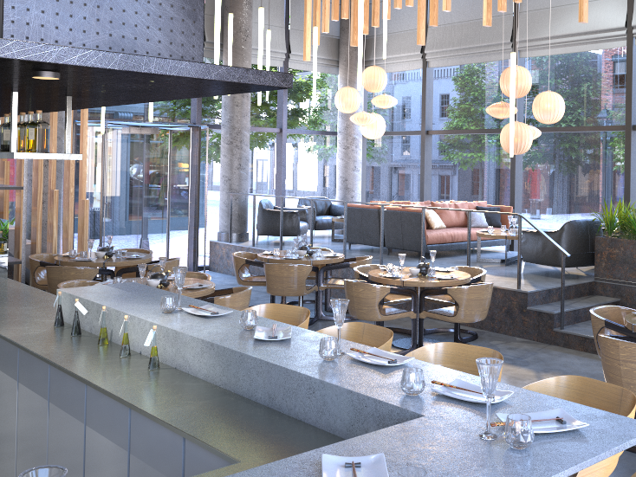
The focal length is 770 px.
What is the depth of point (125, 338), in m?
3.82
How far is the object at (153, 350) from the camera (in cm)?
361.7
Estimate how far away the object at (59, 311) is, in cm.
448.3
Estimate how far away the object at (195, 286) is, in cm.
699.8
